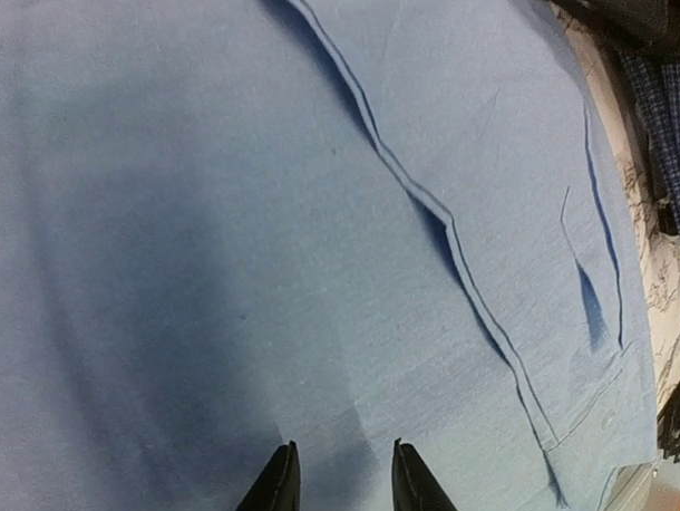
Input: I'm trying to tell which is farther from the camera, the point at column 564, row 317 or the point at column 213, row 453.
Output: point at column 564, row 317
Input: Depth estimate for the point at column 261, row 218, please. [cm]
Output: 10.3
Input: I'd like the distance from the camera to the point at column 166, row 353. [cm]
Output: 9.2
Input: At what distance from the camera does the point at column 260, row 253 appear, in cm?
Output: 10.3
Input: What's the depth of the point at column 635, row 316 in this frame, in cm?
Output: 19.8
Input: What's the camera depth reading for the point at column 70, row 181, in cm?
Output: 8.3
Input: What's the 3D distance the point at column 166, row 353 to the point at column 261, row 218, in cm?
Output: 4.6
